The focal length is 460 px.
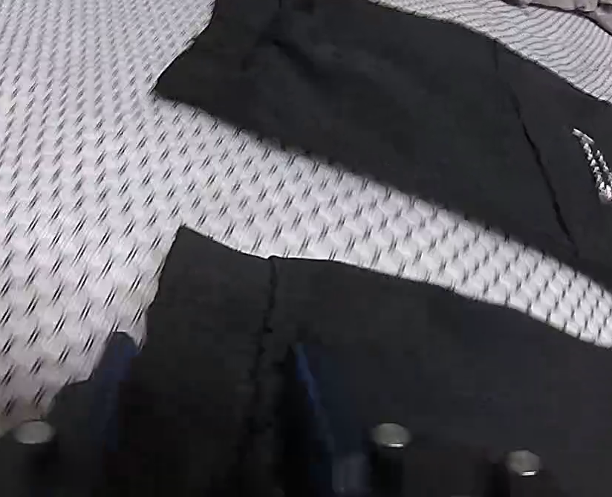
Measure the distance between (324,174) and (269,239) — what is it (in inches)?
1.81

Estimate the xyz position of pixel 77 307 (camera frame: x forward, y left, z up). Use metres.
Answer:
(0.141, 0.076, -0.020)

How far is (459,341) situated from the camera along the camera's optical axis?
163 millimetres

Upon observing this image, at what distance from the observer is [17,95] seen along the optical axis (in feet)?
0.644

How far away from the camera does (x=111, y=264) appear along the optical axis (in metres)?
0.155

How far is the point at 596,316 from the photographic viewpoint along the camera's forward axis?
18.5 cm

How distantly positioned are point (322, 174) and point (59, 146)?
0.119 metres

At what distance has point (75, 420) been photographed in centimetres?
8.0

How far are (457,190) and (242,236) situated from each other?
4.19 inches

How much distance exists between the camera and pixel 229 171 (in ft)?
0.641

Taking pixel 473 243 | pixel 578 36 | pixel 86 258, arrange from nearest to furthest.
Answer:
pixel 86 258
pixel 473 243
pixel 578 36

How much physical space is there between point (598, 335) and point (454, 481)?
0.498ft

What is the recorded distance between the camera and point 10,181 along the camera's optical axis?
0.163 meters

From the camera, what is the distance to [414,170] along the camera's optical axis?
214mm

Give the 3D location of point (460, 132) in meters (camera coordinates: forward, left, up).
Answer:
(0.232, -0.083, 0.059)

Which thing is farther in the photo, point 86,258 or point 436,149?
point 436,149

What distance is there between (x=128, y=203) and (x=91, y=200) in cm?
1.5

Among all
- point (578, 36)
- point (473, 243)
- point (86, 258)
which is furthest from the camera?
point (578, 36)

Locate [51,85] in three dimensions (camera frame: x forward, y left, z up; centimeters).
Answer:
(20.7, 13.1, 8.7)

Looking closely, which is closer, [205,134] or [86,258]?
[86,258]

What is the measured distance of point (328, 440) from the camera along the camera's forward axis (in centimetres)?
8.5

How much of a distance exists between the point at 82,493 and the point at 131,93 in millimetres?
203

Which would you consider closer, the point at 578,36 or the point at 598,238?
the point at 598,238
